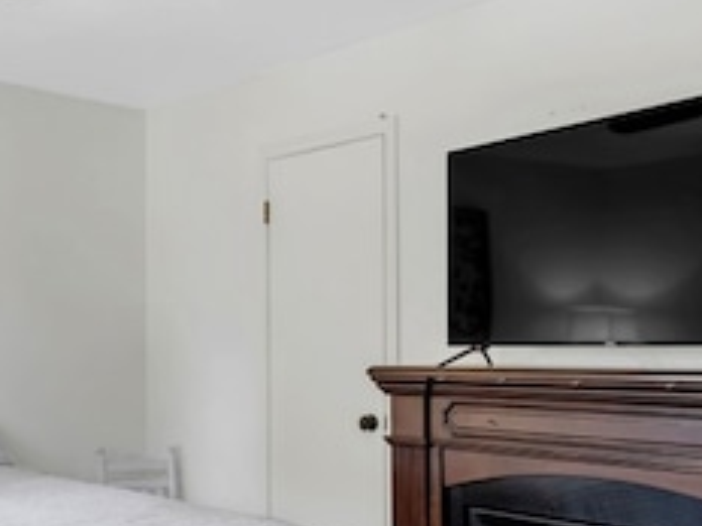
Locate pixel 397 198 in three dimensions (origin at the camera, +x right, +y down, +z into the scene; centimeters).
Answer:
(15, -24, 357)

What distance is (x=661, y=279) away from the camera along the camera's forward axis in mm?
2657

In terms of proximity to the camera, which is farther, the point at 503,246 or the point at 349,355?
the point at 349,355

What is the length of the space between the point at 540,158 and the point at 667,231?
1.39 feet

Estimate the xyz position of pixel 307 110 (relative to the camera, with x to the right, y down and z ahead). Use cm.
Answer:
(-21, -63, 390)

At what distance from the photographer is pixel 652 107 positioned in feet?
9.42

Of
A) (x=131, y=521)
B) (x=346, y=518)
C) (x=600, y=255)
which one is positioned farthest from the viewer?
(x=346, y=518)

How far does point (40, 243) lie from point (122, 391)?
2.81 ft

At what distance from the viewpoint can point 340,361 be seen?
3704 mm

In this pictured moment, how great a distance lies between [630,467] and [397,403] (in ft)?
2.35

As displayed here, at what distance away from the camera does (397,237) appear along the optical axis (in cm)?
356

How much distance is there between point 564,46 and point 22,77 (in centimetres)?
222

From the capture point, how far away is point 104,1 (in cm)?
311

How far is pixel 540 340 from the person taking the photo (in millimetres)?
2855

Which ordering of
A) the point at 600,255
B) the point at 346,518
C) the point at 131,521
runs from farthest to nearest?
the point at 346,518
the point at 600,255
the point at 131,521

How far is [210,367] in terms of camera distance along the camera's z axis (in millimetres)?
4193

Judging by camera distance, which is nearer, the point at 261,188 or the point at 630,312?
the point at 630,312

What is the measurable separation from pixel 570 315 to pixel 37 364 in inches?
92.9

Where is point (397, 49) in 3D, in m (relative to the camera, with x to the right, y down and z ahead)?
(0.14, -0.80, 3.62)

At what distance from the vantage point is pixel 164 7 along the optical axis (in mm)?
3212

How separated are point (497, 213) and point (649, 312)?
0.55 metres

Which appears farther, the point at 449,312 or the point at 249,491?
the point at 249,491

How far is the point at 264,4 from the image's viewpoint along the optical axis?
3269 mm
